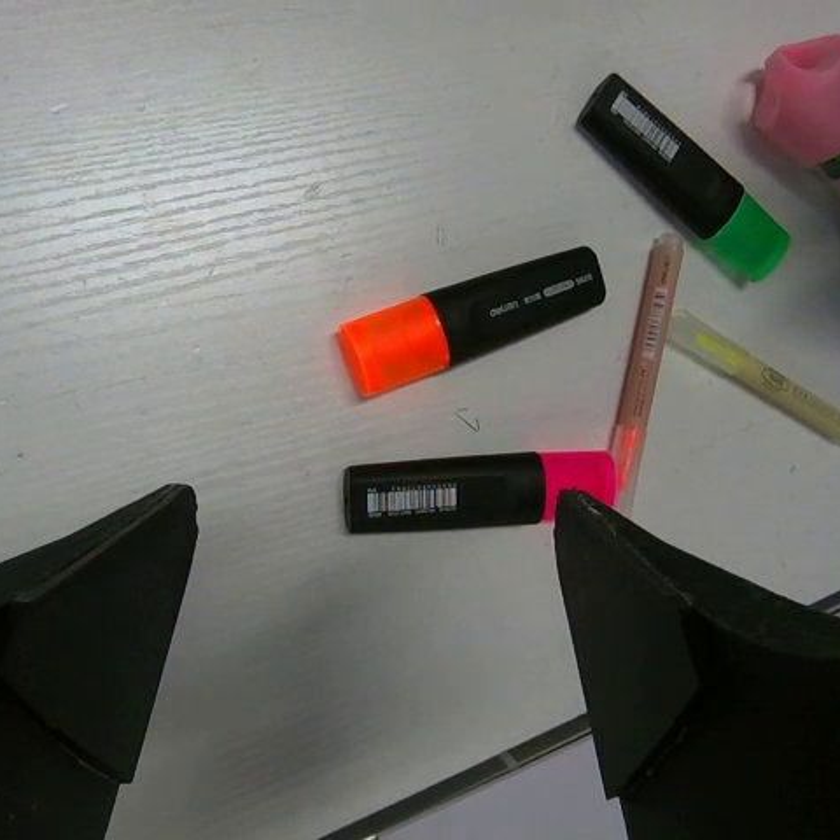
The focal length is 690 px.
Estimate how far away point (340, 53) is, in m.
0.235
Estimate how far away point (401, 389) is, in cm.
25.0
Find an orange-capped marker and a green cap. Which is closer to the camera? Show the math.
Orange-capped marker: at (415, 340), depth ~ 23.4 cm
Green cap: at (749, 245), depth ~ 28.1 cm
Compare the depths: 23.4 < 28.1
Closer: orange-capped marker
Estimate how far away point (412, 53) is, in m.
0.244
